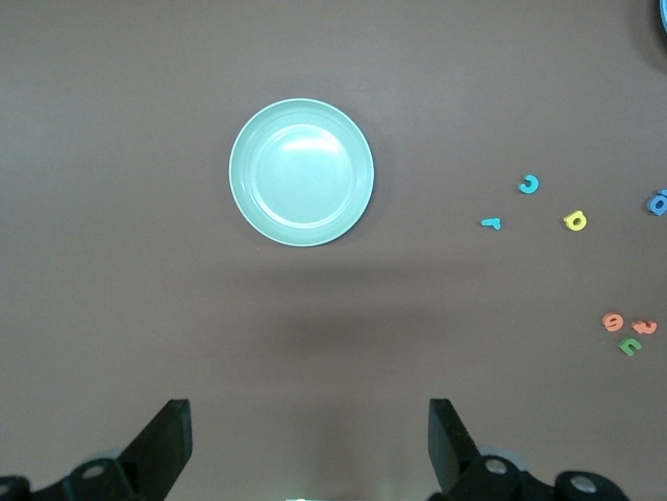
The surface at (517, 150) is how far from the camera? I need it in cm. Just the number.
55.2
Give me the range from the camera to the surface at (179, 371). I need it in cm. Just the number.
63.8
How far is the surface at (35, 336) from where the picture was taken? I need it in cm. Just the number.
63.8
